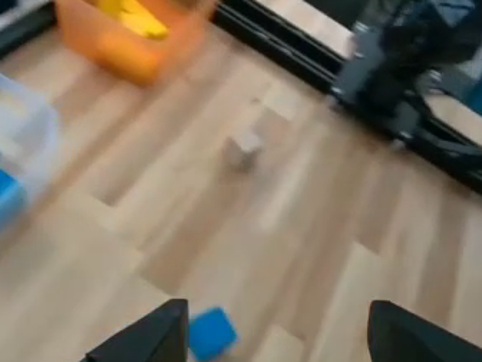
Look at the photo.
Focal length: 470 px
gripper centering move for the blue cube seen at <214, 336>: 3cm left and 14cm down
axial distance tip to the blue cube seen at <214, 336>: 22cm
